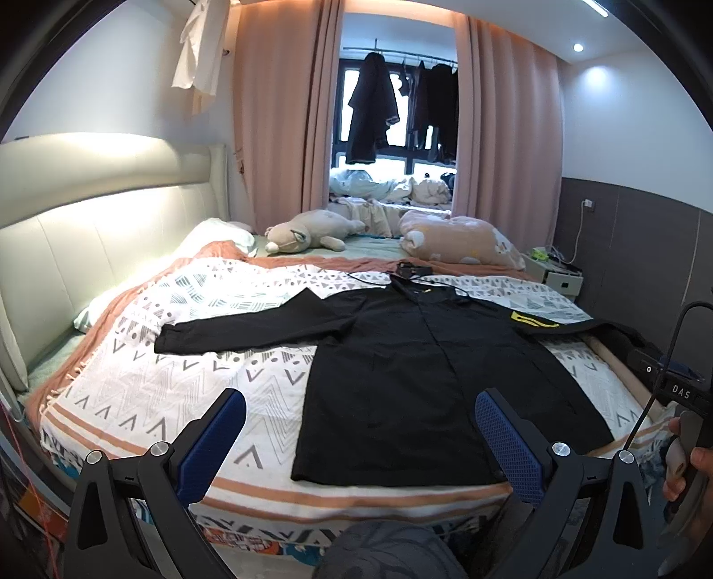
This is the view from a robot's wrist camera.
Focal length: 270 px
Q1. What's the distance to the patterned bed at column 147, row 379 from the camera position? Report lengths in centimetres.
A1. 40.2 centimetres

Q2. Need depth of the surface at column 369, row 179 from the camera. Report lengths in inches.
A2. 77.4 inches

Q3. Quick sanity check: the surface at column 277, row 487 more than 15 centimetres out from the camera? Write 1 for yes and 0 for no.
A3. 1

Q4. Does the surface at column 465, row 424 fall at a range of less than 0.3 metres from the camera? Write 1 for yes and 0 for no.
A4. 0

